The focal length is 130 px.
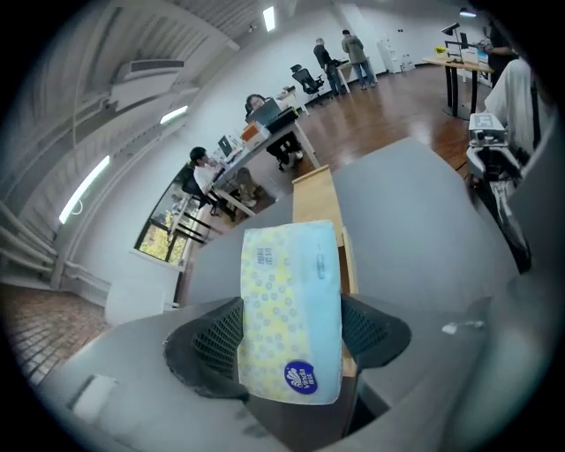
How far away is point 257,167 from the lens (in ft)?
8.984

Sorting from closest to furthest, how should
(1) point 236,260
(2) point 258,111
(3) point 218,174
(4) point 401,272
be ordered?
(4) point 401,272, (1) point 236,260, (2) point 258,111, (3) point 218,174

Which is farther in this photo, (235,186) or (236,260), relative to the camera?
(235,186)

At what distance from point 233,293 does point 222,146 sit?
1.652 m

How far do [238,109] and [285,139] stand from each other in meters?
2.648

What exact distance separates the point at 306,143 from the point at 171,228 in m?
2.859

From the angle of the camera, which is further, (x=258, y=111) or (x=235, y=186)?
(x=235, y=186)

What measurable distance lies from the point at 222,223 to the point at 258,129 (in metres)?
2.090

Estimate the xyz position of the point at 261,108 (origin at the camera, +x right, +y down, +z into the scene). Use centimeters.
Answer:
(-21.9, -115.8, 102.7)

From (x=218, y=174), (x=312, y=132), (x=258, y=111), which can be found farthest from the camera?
(x=312, y=132)

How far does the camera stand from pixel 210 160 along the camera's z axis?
144.1cm

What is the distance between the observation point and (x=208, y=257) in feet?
2.101

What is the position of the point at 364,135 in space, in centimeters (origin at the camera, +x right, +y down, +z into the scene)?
(109.0, -126.1, 145.1)

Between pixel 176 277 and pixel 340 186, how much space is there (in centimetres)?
379.7

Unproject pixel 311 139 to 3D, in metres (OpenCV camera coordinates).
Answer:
(0.475, -1.574, 2.092)

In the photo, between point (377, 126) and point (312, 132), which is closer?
point (377, 126)

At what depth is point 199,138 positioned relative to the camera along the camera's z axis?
3.311 metres

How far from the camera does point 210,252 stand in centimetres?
64.5

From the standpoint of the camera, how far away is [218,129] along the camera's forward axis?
3230mm

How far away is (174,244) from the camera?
2857 millimetres

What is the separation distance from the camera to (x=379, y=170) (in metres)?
0.301

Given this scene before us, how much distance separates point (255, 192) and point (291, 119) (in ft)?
4.809

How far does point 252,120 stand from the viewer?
1102 mm
